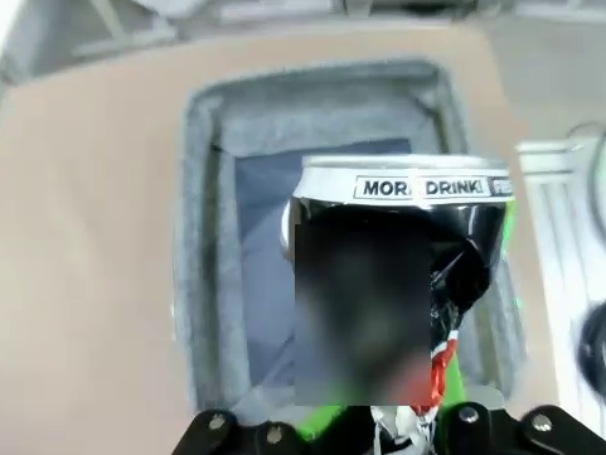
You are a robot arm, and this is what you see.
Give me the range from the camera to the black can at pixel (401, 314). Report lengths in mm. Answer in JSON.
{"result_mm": 100}
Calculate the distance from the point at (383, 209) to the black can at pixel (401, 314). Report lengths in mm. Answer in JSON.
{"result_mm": 24}
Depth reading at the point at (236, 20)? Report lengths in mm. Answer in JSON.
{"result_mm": 1552}
